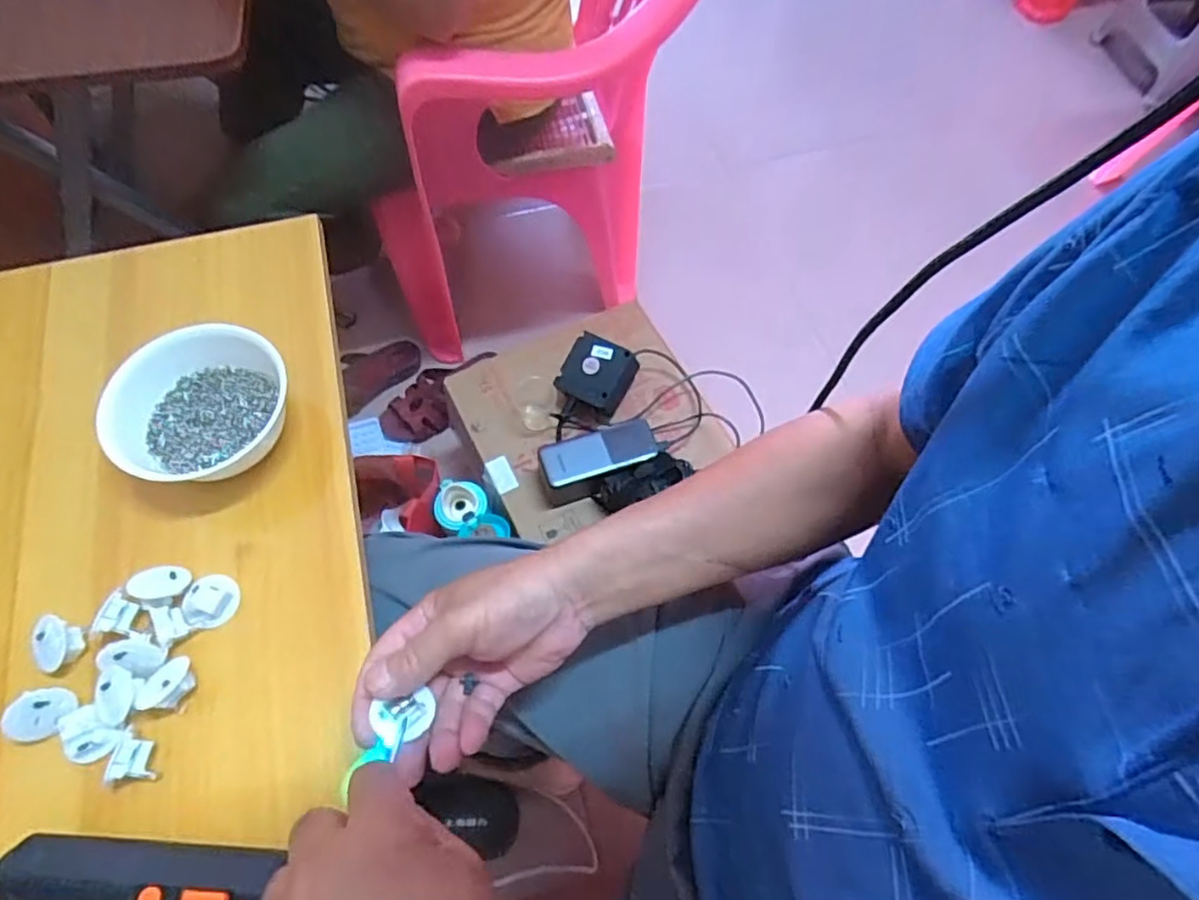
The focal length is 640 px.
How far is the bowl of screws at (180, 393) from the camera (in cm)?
44.0
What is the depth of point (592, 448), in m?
0.702
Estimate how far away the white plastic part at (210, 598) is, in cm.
39.7
